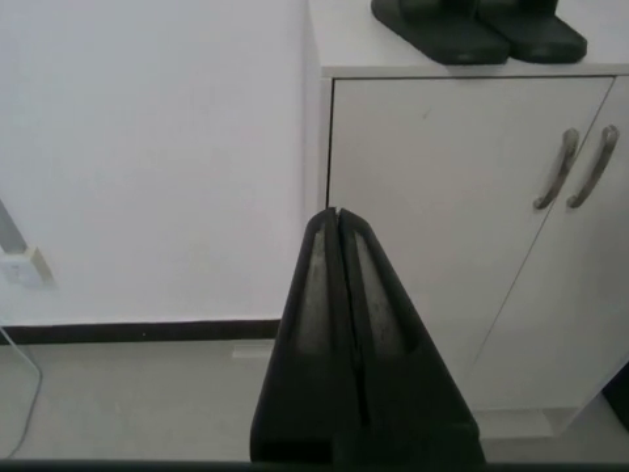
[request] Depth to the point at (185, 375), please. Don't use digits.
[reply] Eighty-five centimetres.
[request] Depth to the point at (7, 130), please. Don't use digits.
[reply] Fifty-eight centimetres.
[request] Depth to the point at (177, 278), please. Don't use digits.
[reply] Seventy-nine centimetres.
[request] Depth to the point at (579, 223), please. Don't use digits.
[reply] Forty-four centimetres.
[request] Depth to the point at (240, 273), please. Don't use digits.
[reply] Seventy-nine centimetres.
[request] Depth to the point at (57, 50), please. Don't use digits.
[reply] Fifty-two centimetres.
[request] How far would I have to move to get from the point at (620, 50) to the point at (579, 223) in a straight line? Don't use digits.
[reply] Sixteen centimetres.
